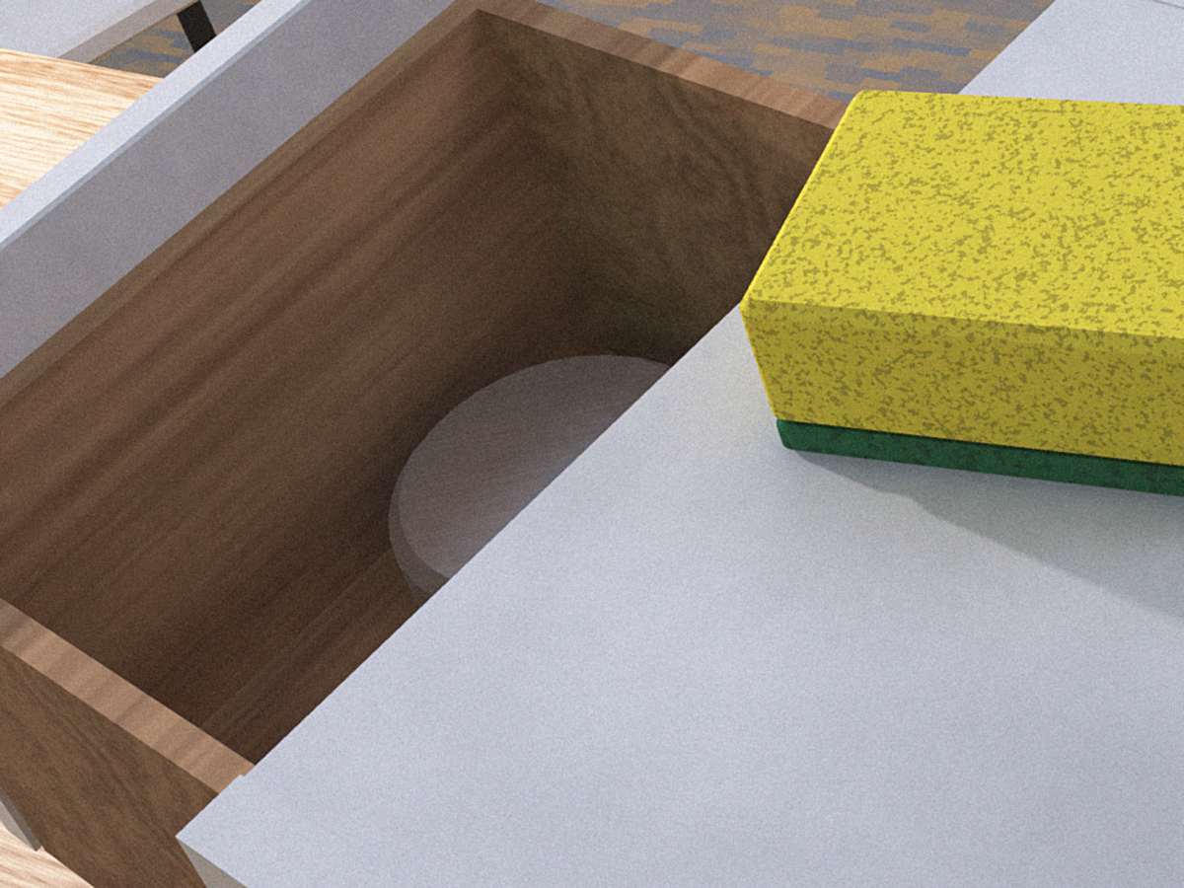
Question: Estimate the depth separation of the spot at pixel <549, 76> relative to the spot at pixel <612, 851>. Answer in m. Use a full sentence.
Answer: Subtracting the depth of the spot at pixel <612, 851> from that of the spot at pixel <549, 76> gives 0.247 metres.

Question: Estimate the depth separation of the spot at pixel <145, 467> relative to the spot at pixel <1019, 293>. Answer in m. Use a full sentence.
Answer: Subtracting the depth of the spot at pixel <1019, 293> from that of the spot at pixel <145, 467> gives 0.212 metres.

Question: Estimate the depth separation of the spot at pixel <340, 675> relative to the spot at pixel <802, 210>. Answer in m. Use a full sentence.
Answer: Subtracting the depth of the spot at pixel <802, 210> from that of the spot at pixel <340, 675> gives 0.223 metres.

